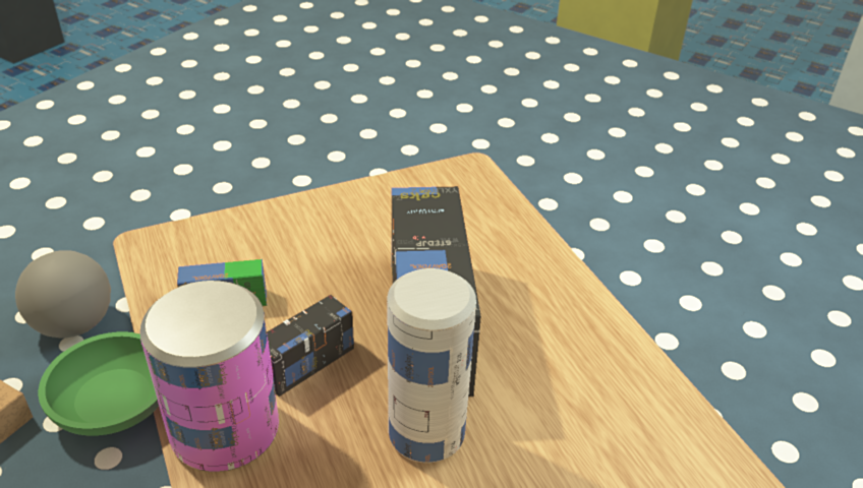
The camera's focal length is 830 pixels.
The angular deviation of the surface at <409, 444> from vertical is 0 deg.
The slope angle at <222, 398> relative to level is 90 deg.
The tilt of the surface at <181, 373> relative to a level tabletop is 90 deg.
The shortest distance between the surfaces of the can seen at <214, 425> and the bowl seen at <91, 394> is 6 millimeters.
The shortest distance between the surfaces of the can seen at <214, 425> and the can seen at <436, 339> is 76 millimeters.
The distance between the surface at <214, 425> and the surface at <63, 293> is 176 millimeters.
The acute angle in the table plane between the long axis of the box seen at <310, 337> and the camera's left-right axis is 44 deg.
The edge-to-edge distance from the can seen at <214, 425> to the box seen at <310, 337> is 7 millimeters.
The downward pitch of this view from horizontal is 39 deg.
